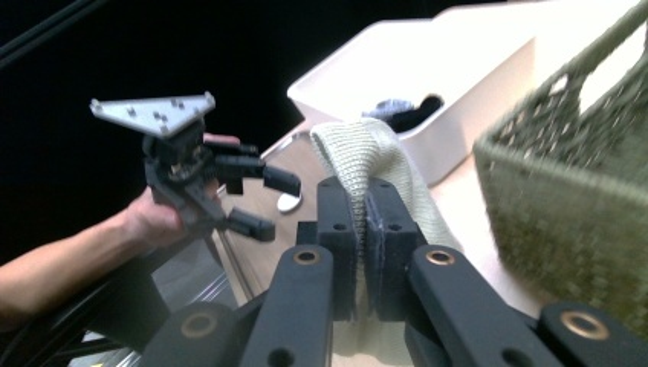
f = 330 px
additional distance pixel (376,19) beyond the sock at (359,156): 135.7 cm
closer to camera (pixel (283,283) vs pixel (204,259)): pixel (283,283)
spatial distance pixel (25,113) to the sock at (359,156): 127.7 cm
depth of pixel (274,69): 133.9 cm
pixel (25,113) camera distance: 99.3 cm
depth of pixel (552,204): 16.2 cm
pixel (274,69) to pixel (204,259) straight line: 95.5 cm
